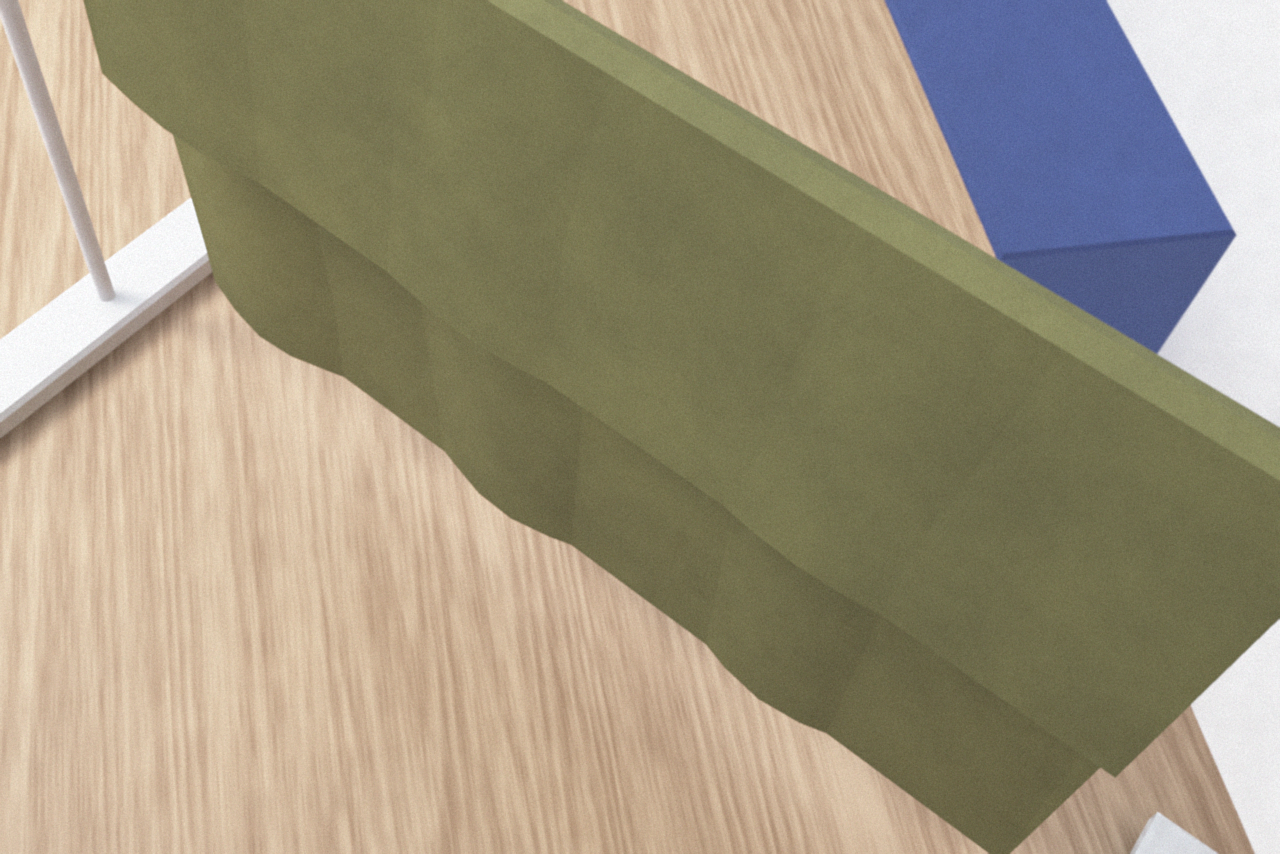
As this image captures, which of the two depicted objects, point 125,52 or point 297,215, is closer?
point 125,52

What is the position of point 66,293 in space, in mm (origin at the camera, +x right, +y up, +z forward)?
(-229, 53, 576)

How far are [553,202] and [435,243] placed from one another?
5.2 centimetres

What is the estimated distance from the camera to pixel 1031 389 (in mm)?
272

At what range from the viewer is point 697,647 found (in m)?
0.53

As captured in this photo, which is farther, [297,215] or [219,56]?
[297,215]

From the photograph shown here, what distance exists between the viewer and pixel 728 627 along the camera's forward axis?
0.45 meters

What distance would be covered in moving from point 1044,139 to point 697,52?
0.74 meters

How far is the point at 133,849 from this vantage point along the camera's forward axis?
0.47m

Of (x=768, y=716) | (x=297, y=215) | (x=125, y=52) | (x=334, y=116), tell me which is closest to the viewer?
(x=334, y=116)

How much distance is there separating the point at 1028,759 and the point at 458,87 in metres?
0.23

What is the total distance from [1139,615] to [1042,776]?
0.372 ft

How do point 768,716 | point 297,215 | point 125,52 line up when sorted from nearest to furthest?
point 125,52 < point 297,215 < point 768,716

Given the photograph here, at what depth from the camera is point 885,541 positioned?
331 millimetres

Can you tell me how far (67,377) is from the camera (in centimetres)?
56.2

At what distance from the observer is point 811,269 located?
0.29 meters

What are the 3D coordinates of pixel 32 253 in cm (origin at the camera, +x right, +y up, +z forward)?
(-25.3, 7.2, 60.0)

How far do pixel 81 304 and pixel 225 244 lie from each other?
0.380 feet

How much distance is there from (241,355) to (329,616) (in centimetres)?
12.4

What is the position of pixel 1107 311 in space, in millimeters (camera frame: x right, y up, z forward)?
(446, 110, 1375)

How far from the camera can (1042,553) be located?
0.987ft

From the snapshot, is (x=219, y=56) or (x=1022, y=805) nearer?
(x=219, y=56)

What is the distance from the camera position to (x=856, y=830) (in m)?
0.50
